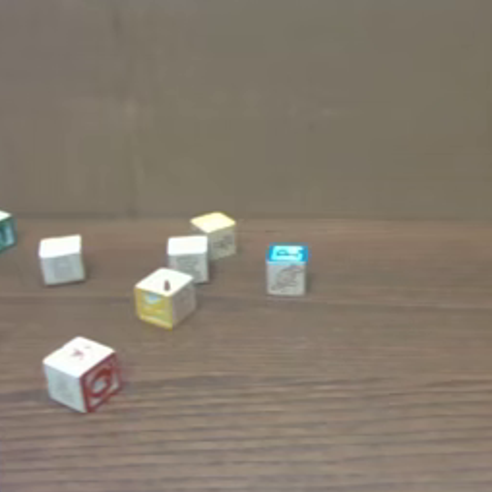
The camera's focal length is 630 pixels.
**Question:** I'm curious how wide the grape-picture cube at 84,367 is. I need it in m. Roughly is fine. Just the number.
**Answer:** 0.05

